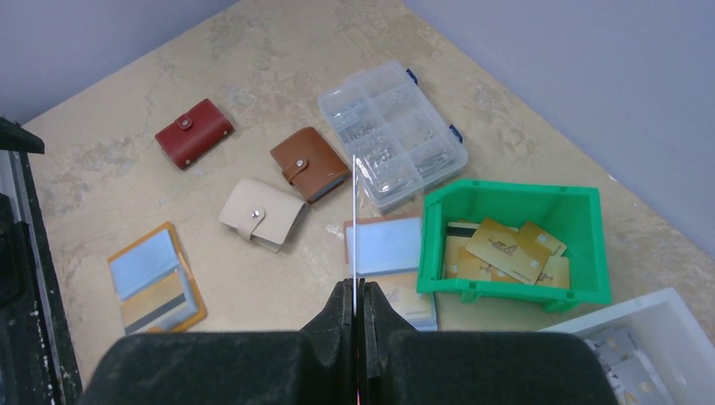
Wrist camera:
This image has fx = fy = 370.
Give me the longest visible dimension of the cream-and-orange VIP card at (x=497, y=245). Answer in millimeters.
85 mm.
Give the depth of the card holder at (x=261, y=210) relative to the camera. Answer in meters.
0.490 m.
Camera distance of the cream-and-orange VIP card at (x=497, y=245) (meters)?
0.440 m.
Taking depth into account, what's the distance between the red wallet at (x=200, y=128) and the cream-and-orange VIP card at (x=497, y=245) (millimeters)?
470 mm.
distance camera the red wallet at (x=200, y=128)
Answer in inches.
22.5 in.
